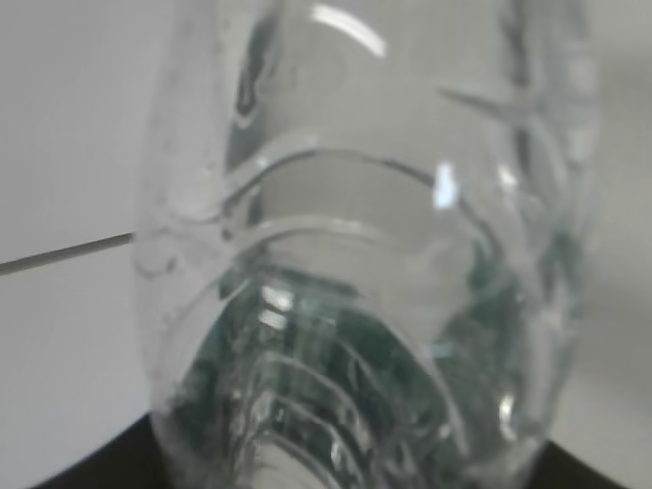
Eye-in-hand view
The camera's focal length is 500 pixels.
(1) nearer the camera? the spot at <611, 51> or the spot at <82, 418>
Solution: The spot at <611, 51>
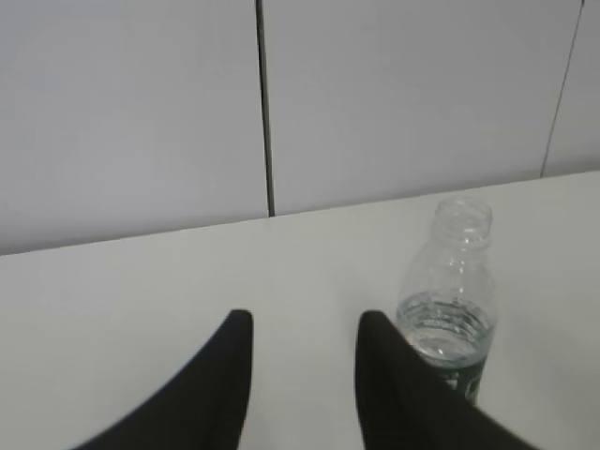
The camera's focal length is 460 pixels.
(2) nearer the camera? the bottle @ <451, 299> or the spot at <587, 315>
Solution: The bottle @ <451, 299>
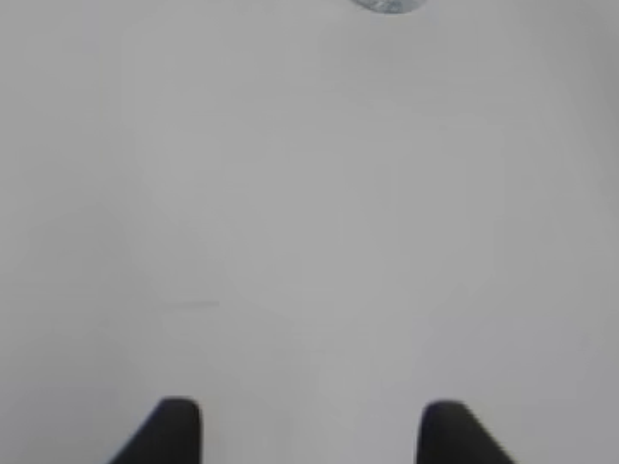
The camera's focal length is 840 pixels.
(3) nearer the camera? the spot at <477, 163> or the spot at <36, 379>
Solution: The spot at <36, 379>
